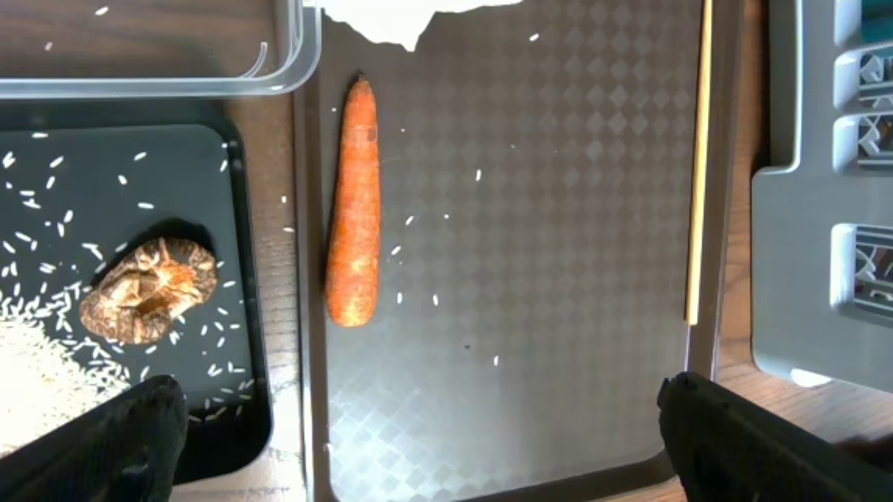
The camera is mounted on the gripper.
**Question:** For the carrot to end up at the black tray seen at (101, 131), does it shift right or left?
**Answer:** left

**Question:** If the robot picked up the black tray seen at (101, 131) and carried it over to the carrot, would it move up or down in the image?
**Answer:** down

